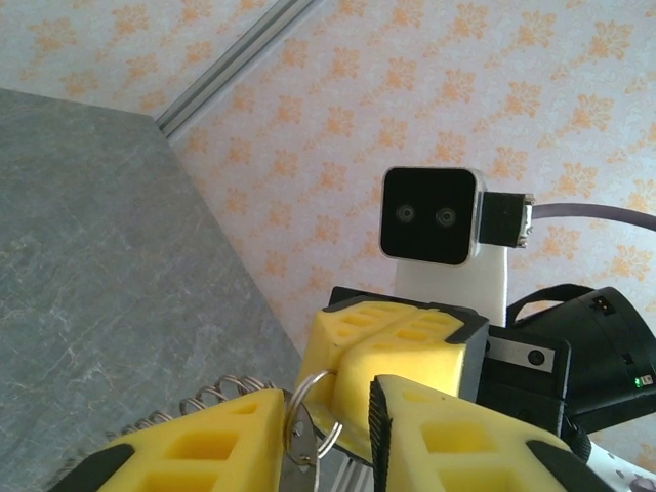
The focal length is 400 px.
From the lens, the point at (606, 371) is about 7.8 in away.
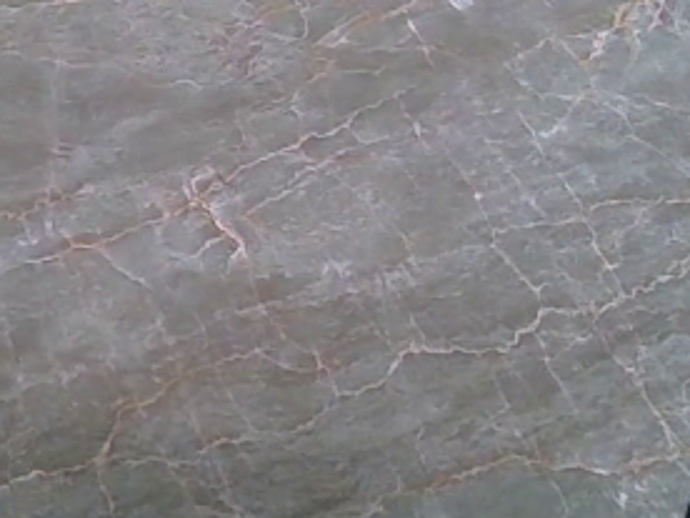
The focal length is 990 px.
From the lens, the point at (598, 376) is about 7.3 in away.
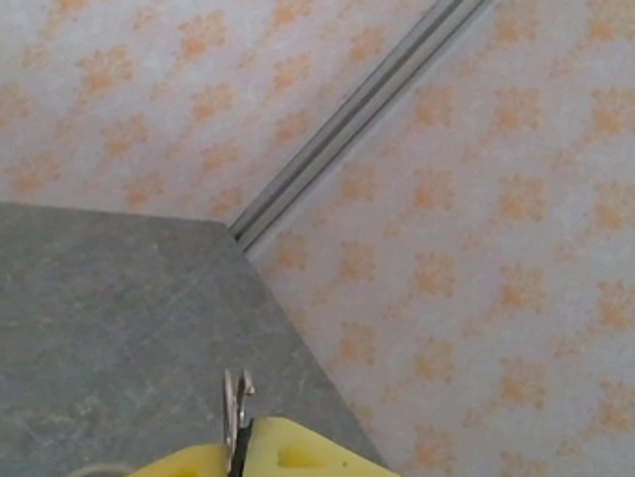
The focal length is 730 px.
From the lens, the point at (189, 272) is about 30.8 in away.
